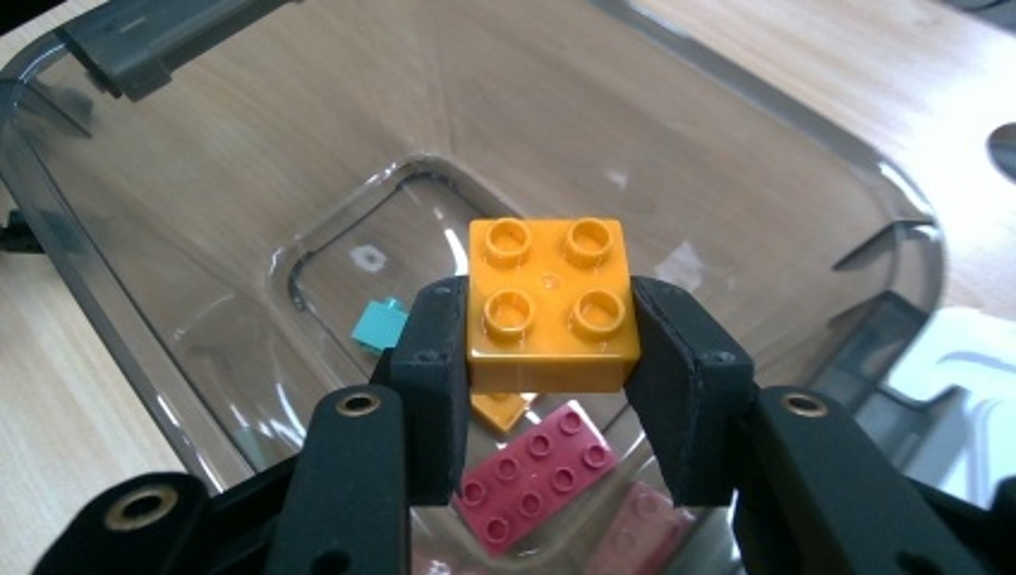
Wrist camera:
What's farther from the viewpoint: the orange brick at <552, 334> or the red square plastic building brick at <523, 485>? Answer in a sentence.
From the camera's viewpoint, the farther of the orange brick at <552, 334> and the red square plastic building brick at <523, 485> is the red square plastic building brick.
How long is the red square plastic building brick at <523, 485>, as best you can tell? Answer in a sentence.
The longest visible dimension of the red square plastic building brick at <523, 485> is 2.5 inches.
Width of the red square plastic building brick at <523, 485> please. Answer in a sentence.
The span of the red square plastic building brick at <523, 485> from edge to edge is 1.2 inches.
